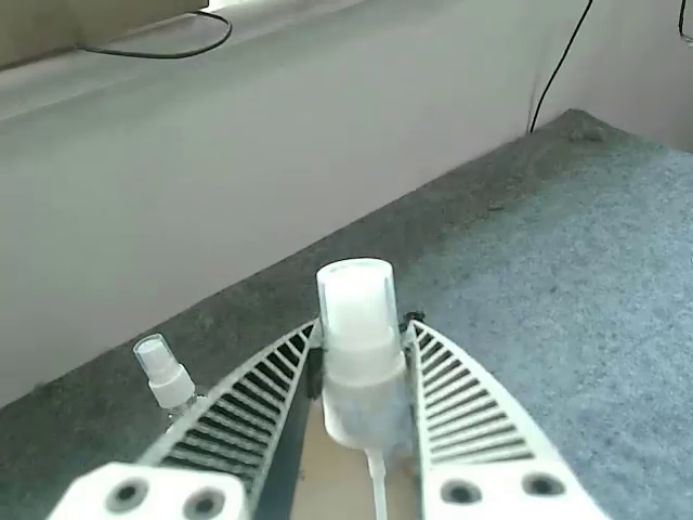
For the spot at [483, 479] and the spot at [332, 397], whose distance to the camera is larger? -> the spot at [332, 397]
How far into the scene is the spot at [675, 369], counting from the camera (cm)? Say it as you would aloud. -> thirty-eight centimetres
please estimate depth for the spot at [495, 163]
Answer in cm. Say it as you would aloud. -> sixty-three centimetres
